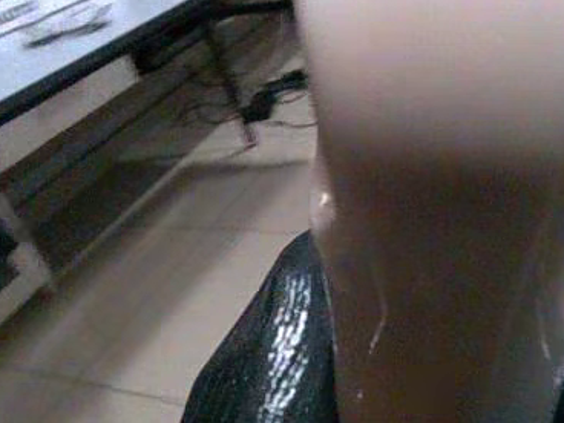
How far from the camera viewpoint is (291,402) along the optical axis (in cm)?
5.8

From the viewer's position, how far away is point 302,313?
0.209ft

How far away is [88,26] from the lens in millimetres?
909

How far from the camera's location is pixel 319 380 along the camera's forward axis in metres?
0.059
